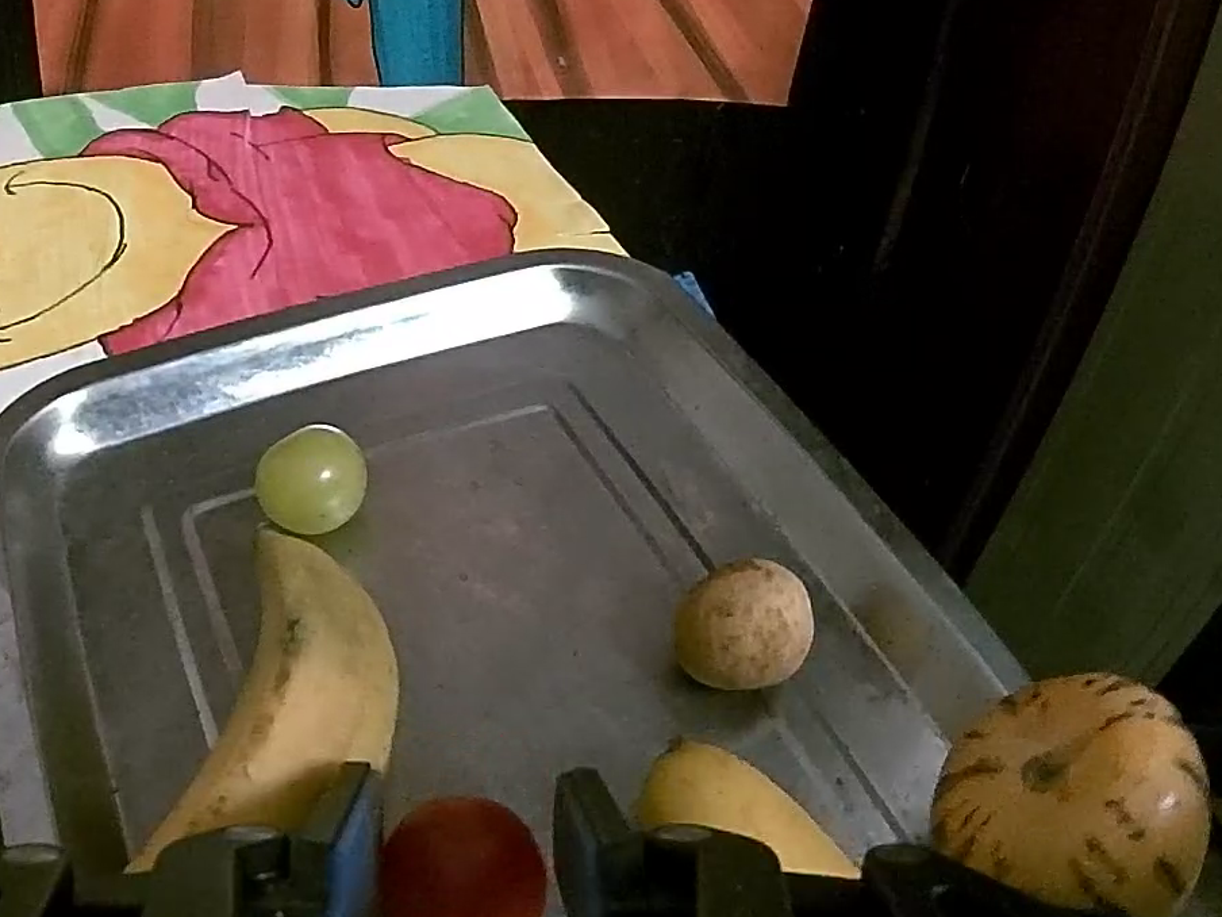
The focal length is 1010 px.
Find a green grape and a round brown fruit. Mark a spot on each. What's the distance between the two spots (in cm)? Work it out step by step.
Green grape: at (312, 479), depth ≈ 22.6 cm
Round brown fruit: at (742, 625), depth ≈ 19.5 cm
Offset in the image plane ≈ 9.5 cm
Depth offset = 22.6 − 19.5 = 3.1 cm
Distance = √(offset in the image plane² + depth offset²) = √(9.5² + 3.1²) = 10.0 cm
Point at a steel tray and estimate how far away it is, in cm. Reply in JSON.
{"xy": [567, 303], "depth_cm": 29.1}
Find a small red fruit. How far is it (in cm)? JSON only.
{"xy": [465, 898], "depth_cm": 15.1}
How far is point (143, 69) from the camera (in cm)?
61.9
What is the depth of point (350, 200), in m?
0.369
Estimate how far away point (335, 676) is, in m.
0.180
